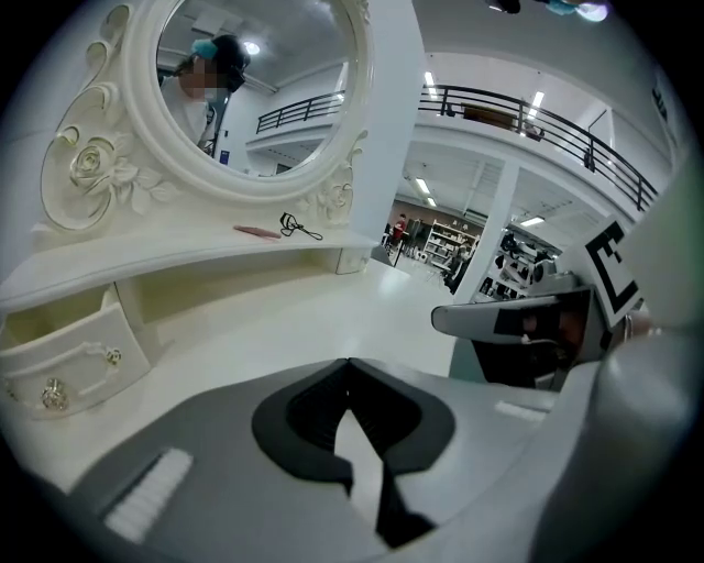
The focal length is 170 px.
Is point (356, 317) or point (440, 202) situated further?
point (440, 202)

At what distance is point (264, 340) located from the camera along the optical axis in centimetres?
17.7

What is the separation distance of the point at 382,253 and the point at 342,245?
61.5 cm

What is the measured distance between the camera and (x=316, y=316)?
24.7cm

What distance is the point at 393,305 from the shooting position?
0.346 m

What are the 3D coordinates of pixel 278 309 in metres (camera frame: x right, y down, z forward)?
(-0.105, 0.046, 0.236)

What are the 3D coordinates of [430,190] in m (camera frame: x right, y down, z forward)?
(2.195, -2.383, 3.913)

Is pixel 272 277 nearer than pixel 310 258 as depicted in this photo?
Yes

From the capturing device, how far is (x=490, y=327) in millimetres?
104

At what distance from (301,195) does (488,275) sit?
2.960m

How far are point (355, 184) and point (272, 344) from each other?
0.512 meters

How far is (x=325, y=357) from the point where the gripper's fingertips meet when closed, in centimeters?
8.7

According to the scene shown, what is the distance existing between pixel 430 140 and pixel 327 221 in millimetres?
2965

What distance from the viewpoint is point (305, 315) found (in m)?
0.242

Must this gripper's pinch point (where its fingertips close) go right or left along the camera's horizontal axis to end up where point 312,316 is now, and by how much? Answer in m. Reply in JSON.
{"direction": "left", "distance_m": 0.063}

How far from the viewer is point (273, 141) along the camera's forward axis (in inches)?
125.85

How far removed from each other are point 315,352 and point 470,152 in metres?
3.240

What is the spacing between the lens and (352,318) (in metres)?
0.267

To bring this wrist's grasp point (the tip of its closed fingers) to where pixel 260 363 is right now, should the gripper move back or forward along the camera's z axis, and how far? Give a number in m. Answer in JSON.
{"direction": "forward", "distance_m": 0.038}

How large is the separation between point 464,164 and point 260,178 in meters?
3.693

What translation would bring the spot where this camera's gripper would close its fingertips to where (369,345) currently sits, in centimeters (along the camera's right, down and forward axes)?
(1.9, 3.8, 10.7)

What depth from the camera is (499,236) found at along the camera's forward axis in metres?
1.814

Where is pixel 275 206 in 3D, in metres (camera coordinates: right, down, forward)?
(-0.150, -0.148, 0.306)

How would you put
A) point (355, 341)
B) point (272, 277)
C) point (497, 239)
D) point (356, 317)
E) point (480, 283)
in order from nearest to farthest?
point (355, 341) < point (356, 317) < point (272, 277) < point (497, 239) < point (480, 283)

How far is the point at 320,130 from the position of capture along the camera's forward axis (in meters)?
2.710

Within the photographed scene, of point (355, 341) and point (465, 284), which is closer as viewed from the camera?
point (355, 341)

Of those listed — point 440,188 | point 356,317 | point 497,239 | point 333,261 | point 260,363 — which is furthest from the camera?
point 440,188
